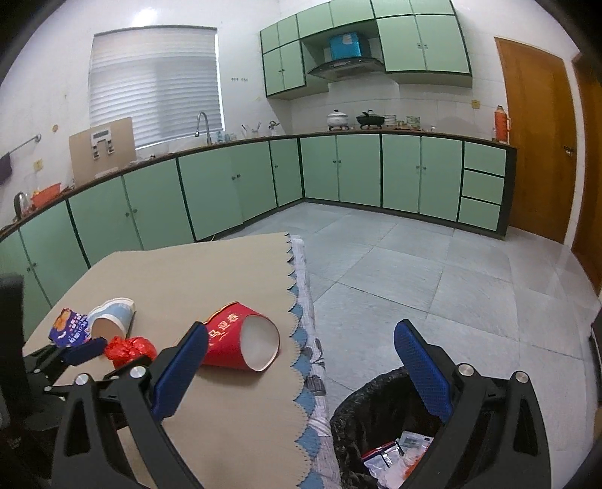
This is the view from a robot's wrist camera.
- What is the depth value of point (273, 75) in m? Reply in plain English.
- The distance from the camera to point (273, 75) is 2.10 m.
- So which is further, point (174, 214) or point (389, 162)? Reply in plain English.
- Seen from the camera, of point (174, 214) and point (389, 162) the further one is point (389, 162).
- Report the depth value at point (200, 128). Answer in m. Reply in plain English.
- Point (200, 128) sits 1.84 m from the camera.
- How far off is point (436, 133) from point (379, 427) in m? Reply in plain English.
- The segment joining point (379, 427) and point (436, 133) has a length of 1.89 m.
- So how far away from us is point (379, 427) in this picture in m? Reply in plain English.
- The estimated depth of point (379, 427) from the camera is 0.38 m.
